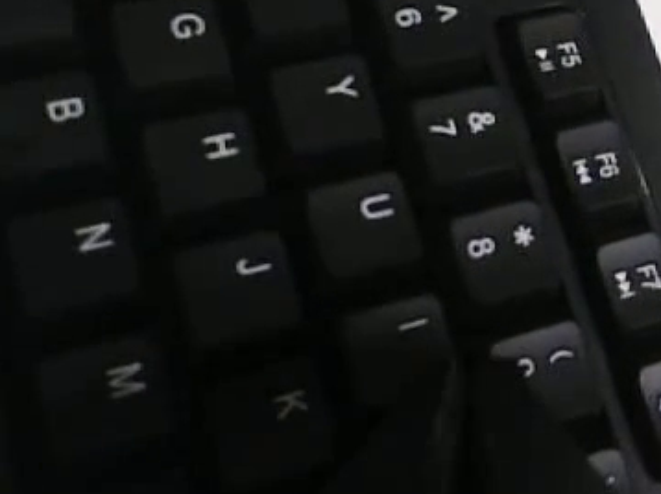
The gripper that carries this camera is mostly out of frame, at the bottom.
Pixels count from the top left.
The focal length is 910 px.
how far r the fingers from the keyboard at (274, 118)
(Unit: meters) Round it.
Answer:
0.06 metres.
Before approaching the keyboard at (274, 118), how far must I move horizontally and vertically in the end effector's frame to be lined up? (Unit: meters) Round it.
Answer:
Left: 0.03 metres, up: 0.04 metres.
